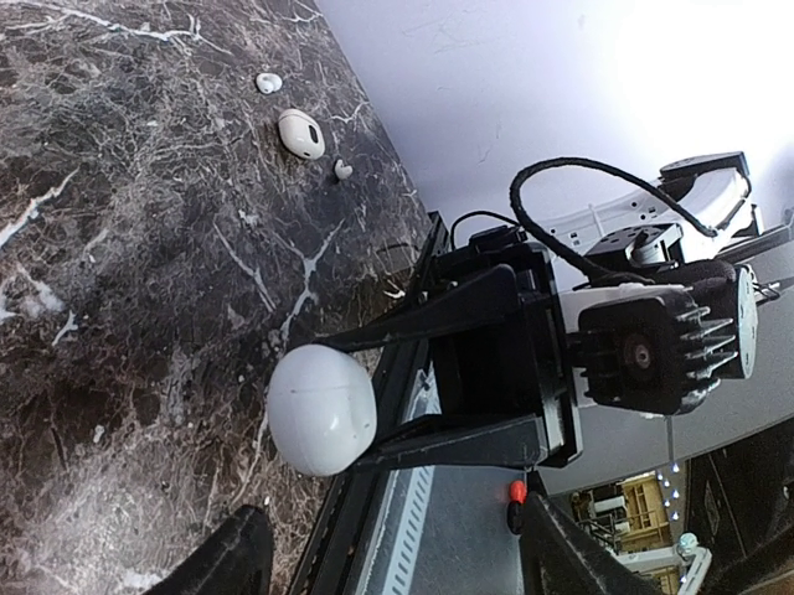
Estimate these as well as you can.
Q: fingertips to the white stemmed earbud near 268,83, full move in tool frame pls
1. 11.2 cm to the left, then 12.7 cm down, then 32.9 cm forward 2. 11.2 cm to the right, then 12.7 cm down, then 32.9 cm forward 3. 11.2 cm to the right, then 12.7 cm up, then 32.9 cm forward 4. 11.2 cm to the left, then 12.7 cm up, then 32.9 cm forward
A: 4
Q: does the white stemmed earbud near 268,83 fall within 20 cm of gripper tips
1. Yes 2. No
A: 2
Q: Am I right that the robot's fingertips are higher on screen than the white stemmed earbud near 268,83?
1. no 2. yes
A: 1
